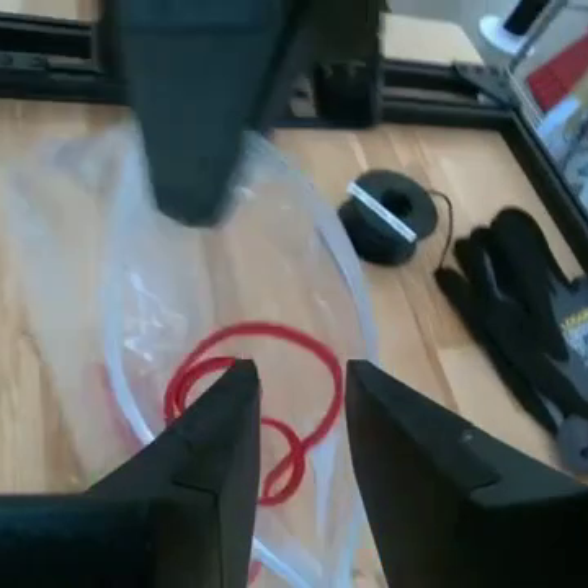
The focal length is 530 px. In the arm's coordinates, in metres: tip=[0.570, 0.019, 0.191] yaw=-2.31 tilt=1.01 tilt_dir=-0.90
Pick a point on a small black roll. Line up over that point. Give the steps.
Small black roll: at (384, 213)
Where the gripper would land: (183, 553)
Gap right in the picture ~ 0.119 m
Gap up in the picture ~ 0.220 m
Picture right, in the arm's axes = (cos(yaw), sin(yaw)) = (cos(-2.31), sin(-2.31)) = (-0.674, -0.739)
Picture up, in the arm's axes = (-sin(yaw), cos(yaw)) = (0.739, -0.674)
Move = gap right * picture right + gap up * picture up = 0.119 * (-0.674, -0.739) + 0.220 * (0.739, -0.674) = (0.082, -0.236) m
Target = tip + move = (0.570, 0.019) + (0.082, -0.236) = (0.652, -0.217) m
Length of the move = sqrt(0.082**2 + (-0.236)**2) = 0.250 m
Lined up before the move (within 0.02 m)? 0.250 >= 0.02, so no
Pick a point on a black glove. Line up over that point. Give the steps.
Black glove: at (574, 327)
Where the gripper would land: (183, 553)
Gap right in the picture ~ 0.274 m
Gap up in the picture ~ 0.160 m
Picture right, in the arm's axes = (cos(yaw), sin(yaw)) = (cos(-2.31), sin(-2.31)) = (-0.674, -0.739)
Picture up, in the arm's axes = (-sin(yaw), cos(yaw)) = (0.739, -0.674)
Move = gap right * picture right + gap up * picture up = 0.274 * (-0.674, -0.739) + 0.160 * (0.739, -0.674) = (-0.066, -0.310) m
Target = tip + move = (0.570, 0.019) + (-0.066, -0.310) = (0.504, -0.291) m
Length of the move = sqrt((-0.066)**2 + (-0.310)**2) = 0.317 m
Lined up before the move (within 0.02 m)? 0.317 >= 0.02, so no
